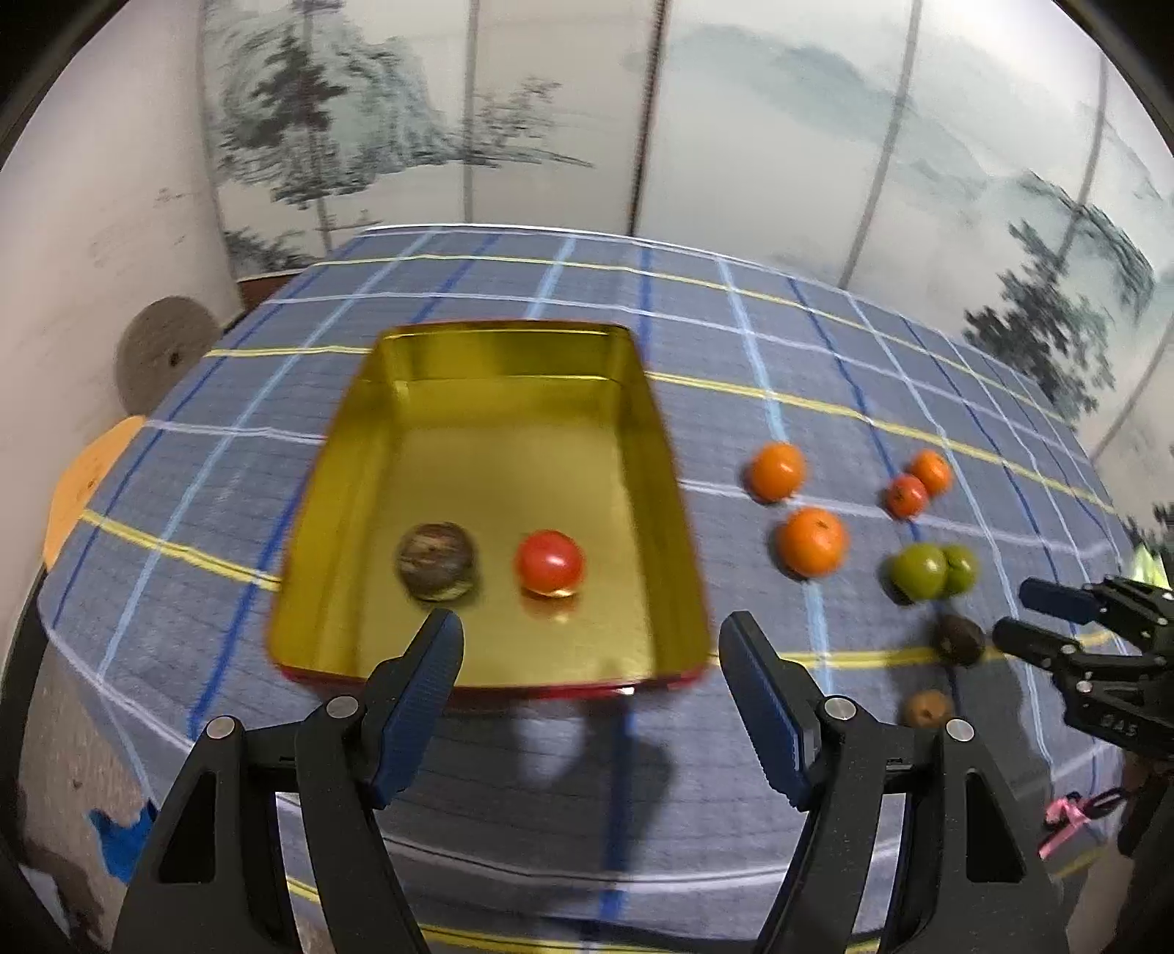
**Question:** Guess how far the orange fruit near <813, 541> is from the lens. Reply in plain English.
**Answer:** I'd estimate 21.7 centimeters.

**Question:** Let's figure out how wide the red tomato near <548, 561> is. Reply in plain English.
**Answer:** About 3.1 centimeters, judging by the image.

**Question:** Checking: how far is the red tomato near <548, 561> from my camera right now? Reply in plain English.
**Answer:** Roughly 20.0 centimeters.

